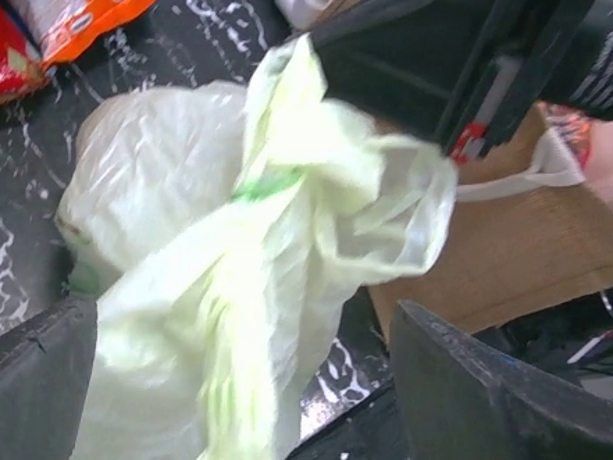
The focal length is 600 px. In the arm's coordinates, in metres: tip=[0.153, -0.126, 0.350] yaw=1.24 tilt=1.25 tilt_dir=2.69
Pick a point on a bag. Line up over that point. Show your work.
Bag: pixel (245, 204)
Spot straight below the gripper: (161, 360)
Error right in the picture ≈ 0.015 m
Error up in the picture ≈ 0.045 m
Picture right, in the arm's axes = (cos(yaw), sin(yaw)) = (cos(1.24), sin(1.24)) = (0.325, 0.946)
Picture up, in the arm's axes = (-sin(yaw), cos(yaw)) = (-0.946, 0.325)
Move = error right · picture right + error up · picture up = 0.015 · (0.325, 0.946) + 0.045 · (-0.946, 0.325) = (-0.038, 0.029) m
Target = tip + move = (0.153, -0.126) + (-0.038, 0.029) = (0.115, -0.097) m
Length of the move = √((-0.038)² + 0.029²) = 0.048 m
Lined up before moving (within 0.02 m)? 0.048 ≥ 0.02, so no
